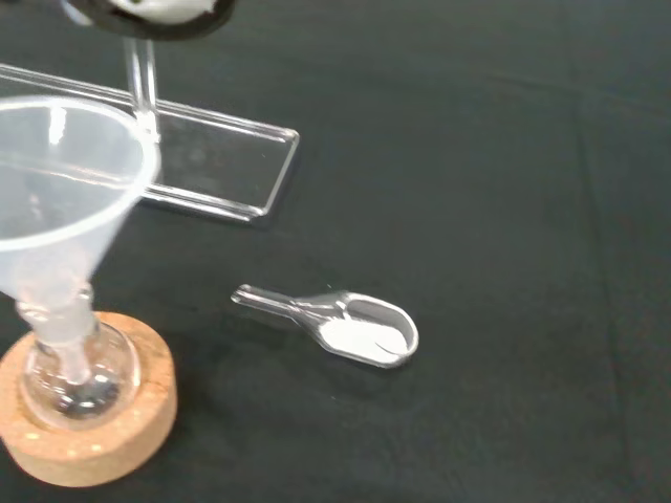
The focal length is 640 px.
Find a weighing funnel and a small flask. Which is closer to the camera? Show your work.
Weighing funnel: pixel (352, 327), depth ≈ 34.9 cm
Small flask: pixel (74, 373), depth ≈ 26.1 cm
Compare the depths: 26.1 < 34.9
Answer: small flask
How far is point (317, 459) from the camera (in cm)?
30.9
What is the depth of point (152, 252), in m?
0.382
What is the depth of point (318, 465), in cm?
30.7
